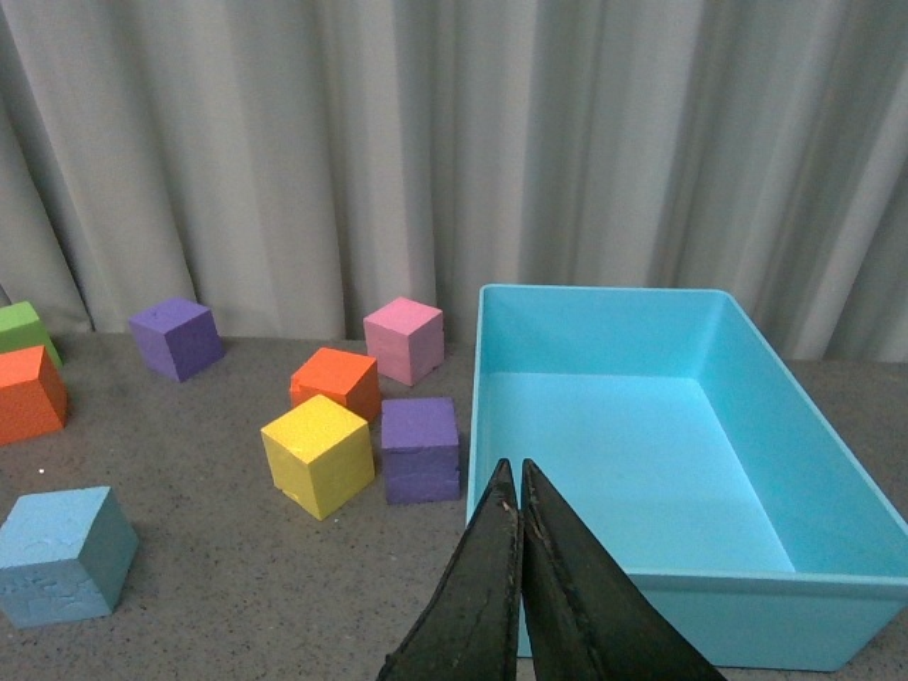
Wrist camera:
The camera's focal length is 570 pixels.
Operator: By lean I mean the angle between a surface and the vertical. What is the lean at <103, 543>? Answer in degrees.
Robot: about 1 degree
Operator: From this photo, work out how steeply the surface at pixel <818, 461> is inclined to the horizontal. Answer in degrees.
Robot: about 87 degrees
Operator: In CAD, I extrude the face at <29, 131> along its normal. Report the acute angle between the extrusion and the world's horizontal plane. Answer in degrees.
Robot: about 0 degrees
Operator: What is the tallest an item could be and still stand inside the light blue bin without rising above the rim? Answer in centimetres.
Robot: about 9.8cm
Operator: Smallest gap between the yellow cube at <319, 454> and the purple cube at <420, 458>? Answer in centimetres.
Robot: about 1.0cm
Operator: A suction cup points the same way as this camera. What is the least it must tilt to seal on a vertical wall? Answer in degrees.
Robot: about 30 degrees
